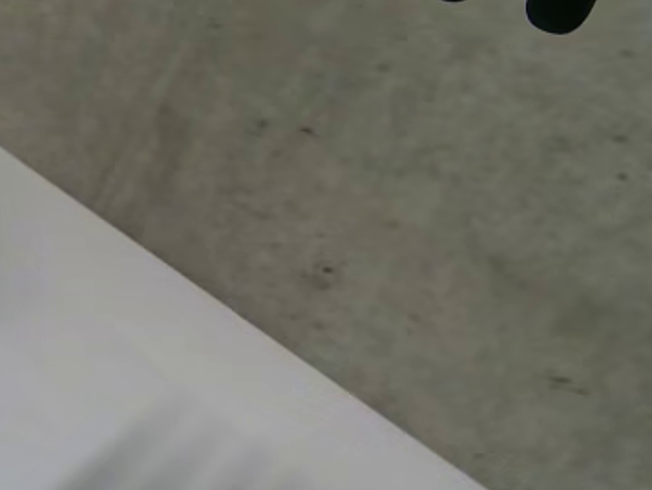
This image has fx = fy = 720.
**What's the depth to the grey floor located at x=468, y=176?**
Somewhere near 58.4 cm.

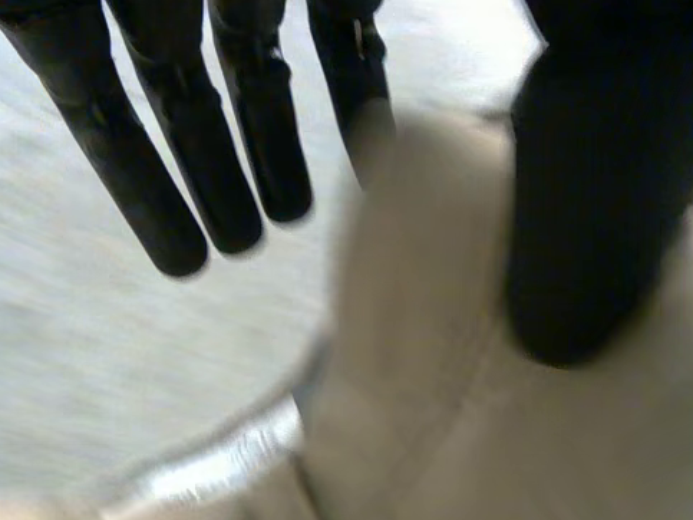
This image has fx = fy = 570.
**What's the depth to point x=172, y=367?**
Somewhere near 61.5 cm.

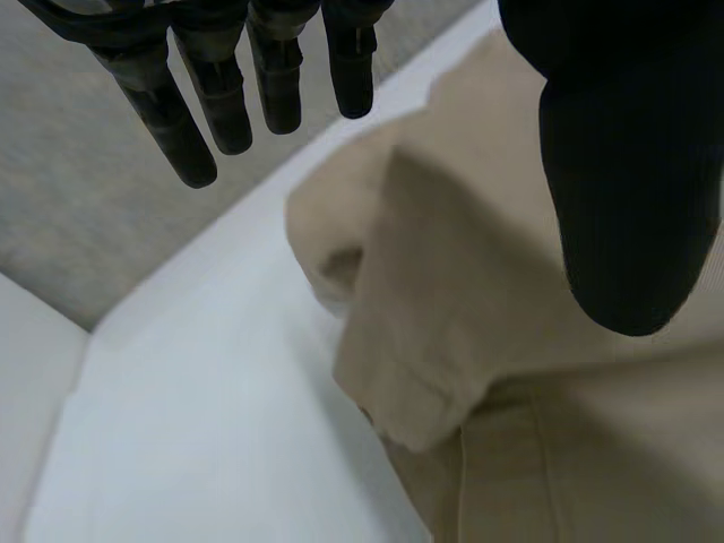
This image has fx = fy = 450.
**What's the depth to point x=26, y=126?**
Somewhere near 51.3 cm.

